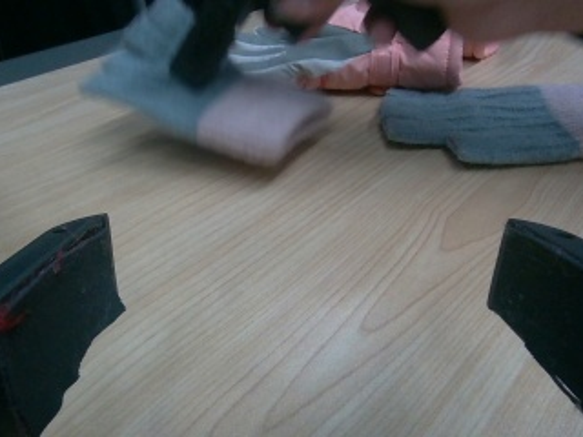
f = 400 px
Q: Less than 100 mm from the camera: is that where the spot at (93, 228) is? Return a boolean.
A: True
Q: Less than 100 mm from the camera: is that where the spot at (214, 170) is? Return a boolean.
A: False
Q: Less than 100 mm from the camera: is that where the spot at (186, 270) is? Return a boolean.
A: False
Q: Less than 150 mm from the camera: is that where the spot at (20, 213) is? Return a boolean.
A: False
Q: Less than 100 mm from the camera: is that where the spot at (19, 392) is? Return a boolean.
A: True
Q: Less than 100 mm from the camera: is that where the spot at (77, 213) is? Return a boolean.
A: False
